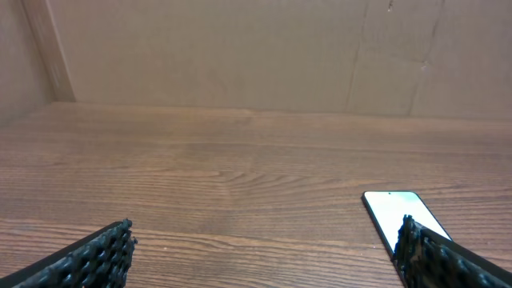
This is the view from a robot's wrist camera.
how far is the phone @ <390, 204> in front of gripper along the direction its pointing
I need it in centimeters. 19.8 cm.
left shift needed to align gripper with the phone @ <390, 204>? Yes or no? No.
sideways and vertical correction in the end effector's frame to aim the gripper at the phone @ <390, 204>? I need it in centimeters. Right 17.4 cm; down 14.7 cm.
